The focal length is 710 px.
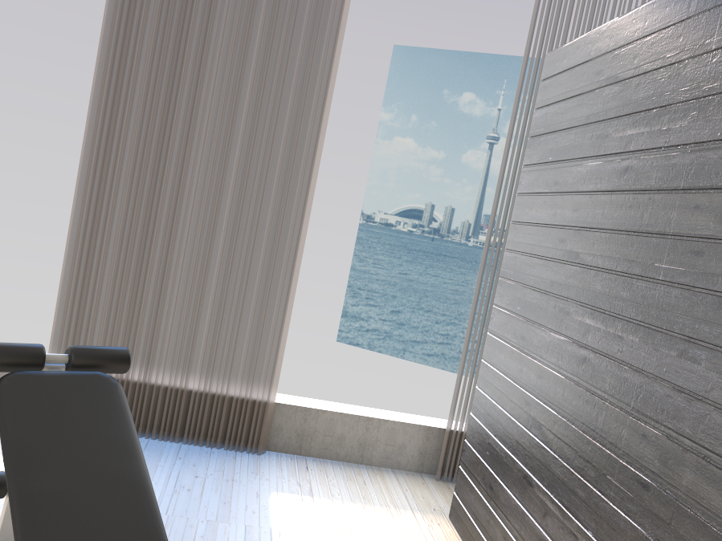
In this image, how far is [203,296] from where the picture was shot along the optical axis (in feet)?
11.5

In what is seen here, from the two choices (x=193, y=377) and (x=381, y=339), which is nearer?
(x=193, y=377)

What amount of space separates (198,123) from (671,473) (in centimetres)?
258

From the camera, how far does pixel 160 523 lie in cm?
179

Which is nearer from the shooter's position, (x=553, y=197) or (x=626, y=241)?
(x=626, y=241)

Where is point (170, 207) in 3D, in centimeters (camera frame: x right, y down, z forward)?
(-92, -31, 344)

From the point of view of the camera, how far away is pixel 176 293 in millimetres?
3506

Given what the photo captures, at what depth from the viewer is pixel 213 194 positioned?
3484mm

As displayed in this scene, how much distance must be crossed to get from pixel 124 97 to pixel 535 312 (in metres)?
2.13

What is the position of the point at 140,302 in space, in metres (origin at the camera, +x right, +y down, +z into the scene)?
(-1.08, 0.15, 3.46)

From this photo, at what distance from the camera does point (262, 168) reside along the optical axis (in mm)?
3478

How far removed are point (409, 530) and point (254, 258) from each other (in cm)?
146

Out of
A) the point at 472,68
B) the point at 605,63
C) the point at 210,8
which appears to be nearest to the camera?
the point at 605,63

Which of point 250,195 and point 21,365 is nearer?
point 21,365

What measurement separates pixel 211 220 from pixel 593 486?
84.5 inches

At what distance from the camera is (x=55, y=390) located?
6.37 feet

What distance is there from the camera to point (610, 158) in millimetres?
2378

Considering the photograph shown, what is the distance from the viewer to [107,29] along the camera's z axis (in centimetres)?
333

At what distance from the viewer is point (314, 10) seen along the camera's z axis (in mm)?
3454

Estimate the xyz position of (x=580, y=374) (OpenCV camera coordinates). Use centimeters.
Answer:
(71, 34, 232)

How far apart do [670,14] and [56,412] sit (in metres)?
2.11

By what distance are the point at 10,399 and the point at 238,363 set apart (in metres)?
1.76

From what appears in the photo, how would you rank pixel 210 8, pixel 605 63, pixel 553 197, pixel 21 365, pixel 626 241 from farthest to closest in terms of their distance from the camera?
pixel 210 8 > pixel 553 197 > pixel 605 63 > pixel 626 241 > pixel 21 365
